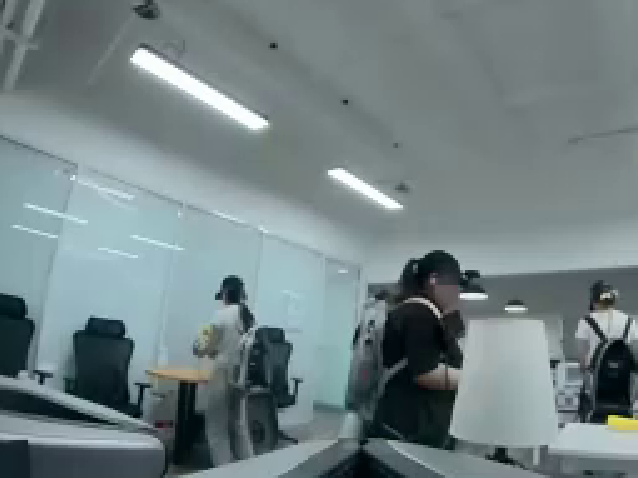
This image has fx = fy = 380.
Give me the width of the lamp @ (509, 394), please. (Unit: inches) Answer: 4.9 inches.
Give me the depth of the lamp @ (509, 394). (Unit: inches) Answer: 18.4 inches.
